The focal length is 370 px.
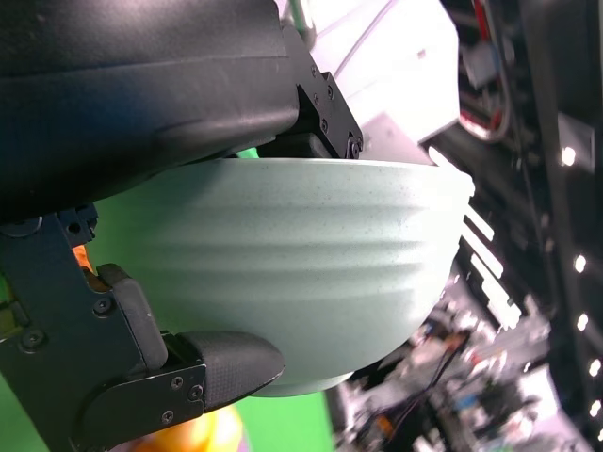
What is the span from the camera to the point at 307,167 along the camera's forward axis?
0.085 meters

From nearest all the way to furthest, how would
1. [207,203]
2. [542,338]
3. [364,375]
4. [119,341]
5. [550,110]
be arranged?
1. [119,341]
2. [207,203]
3. [542,338]
4. [364,375]
5. [550,110]

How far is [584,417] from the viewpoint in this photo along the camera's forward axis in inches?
171.19

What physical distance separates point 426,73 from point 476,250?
3.950 meters

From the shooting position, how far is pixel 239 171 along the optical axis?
84mm

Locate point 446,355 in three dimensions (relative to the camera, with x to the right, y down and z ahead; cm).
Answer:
(95.3, 88.8, 253.5)

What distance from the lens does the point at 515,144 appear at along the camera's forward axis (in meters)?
4.464

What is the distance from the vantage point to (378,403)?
8.649ft

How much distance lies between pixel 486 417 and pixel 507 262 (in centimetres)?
296.5

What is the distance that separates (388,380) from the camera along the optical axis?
2669 millimetres

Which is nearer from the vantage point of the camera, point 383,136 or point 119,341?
point 119,341

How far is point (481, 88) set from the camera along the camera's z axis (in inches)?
177.03

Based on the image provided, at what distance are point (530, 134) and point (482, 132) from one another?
761 millimetres

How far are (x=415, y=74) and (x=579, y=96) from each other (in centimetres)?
252.1

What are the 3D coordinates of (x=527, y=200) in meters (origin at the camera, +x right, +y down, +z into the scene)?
(2.838, -0.349, 4.741)

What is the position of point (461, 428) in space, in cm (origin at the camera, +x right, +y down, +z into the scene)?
(116.1, 153.3, 276.9)

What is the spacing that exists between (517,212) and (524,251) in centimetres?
62.9

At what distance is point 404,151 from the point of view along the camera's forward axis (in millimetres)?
1496

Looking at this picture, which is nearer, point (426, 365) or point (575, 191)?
point (426, 365)

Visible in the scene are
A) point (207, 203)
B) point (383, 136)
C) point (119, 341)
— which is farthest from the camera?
point (383, 136)

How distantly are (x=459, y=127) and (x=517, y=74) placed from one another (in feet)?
4.301

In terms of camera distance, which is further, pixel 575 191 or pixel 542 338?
pixel 575 191

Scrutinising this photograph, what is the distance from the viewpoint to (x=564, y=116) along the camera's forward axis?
370.9 centimetres
